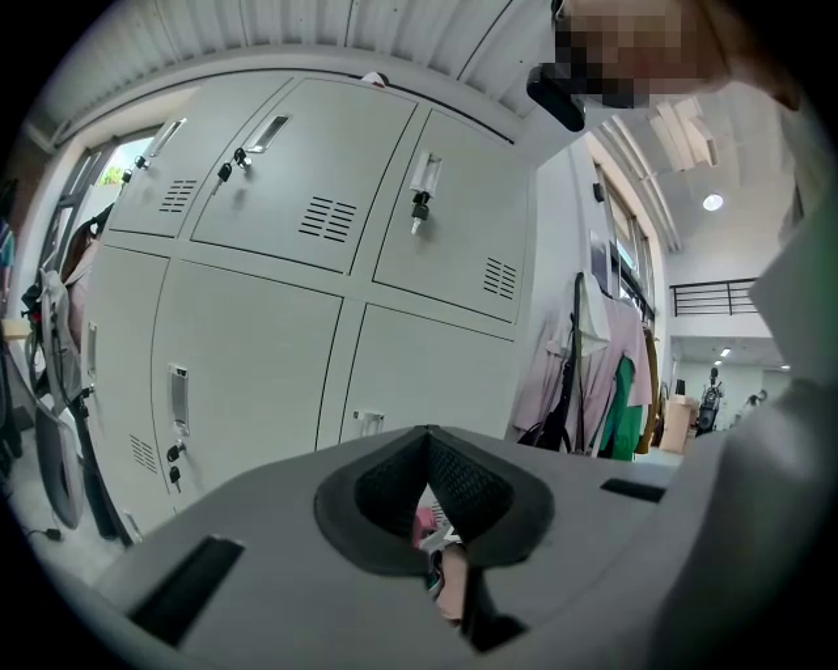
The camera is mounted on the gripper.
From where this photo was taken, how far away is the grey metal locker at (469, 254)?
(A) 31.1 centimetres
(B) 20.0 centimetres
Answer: A
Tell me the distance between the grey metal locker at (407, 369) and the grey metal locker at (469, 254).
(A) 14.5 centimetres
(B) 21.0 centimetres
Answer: B
